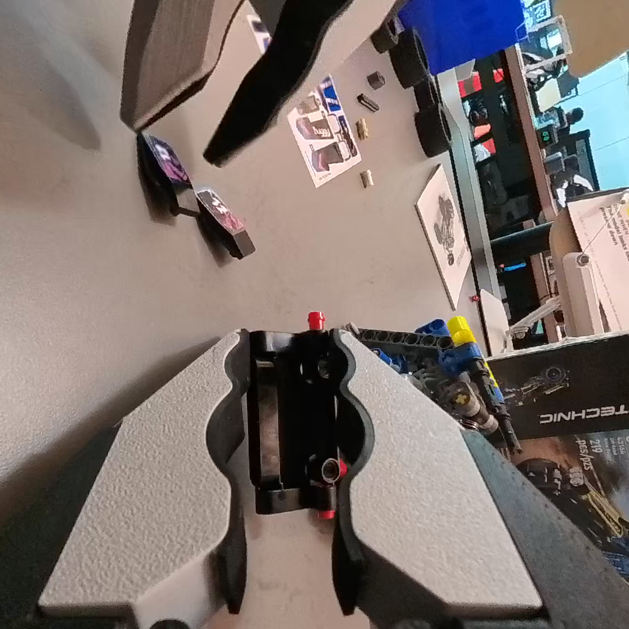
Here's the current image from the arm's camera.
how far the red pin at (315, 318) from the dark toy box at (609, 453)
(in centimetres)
about 32.3 centimeters
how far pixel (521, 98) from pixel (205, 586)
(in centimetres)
about 204.7 centimeters
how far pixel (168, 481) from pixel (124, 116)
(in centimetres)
about 9.7 centimeters
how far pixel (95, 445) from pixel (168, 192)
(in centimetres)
about 8.4 centimeters
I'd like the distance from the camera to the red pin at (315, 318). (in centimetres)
about 15.2 centimeters
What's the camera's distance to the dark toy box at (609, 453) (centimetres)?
about 35.9 centimeters
